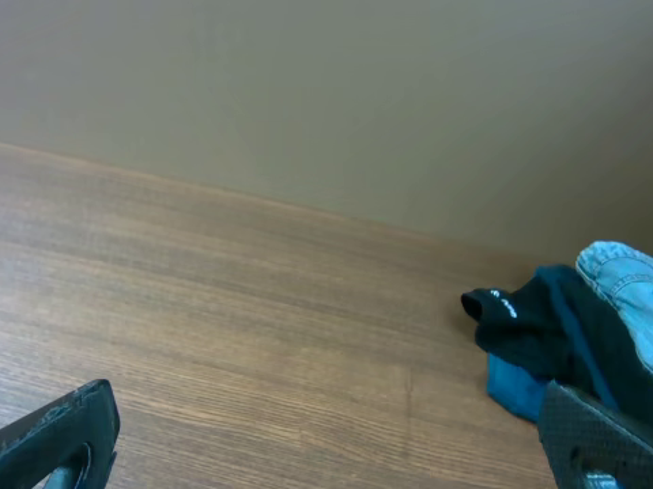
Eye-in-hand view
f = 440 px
1. how far r the fingers from the denim at x=652, y=290
I need it in millimeters.
405 mm
